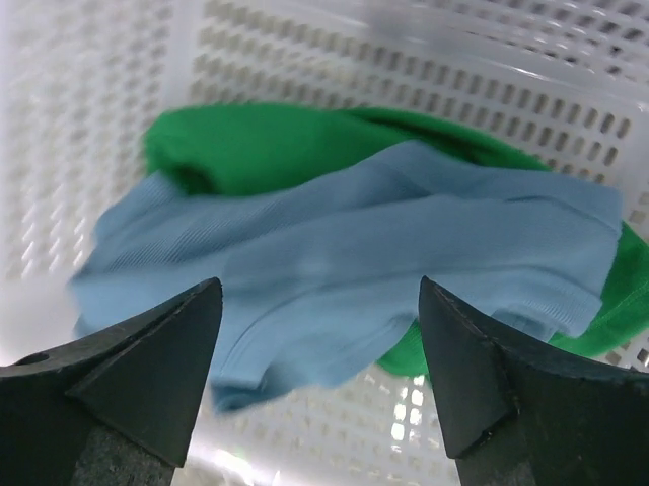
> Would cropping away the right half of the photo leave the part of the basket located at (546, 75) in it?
no
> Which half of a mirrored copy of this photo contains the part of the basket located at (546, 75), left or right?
left
